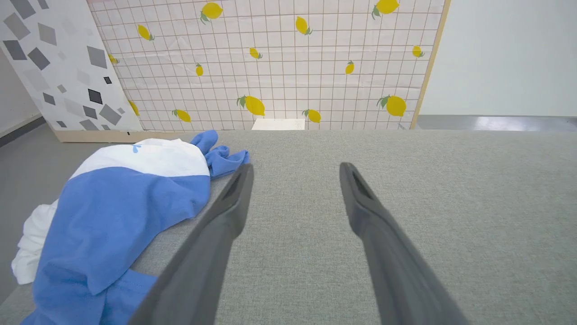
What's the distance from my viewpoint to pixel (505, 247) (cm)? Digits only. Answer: 22.0
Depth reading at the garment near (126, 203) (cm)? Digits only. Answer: 23.3
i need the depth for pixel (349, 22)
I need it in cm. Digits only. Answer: 75.8
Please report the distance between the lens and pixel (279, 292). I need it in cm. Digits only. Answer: 20.5
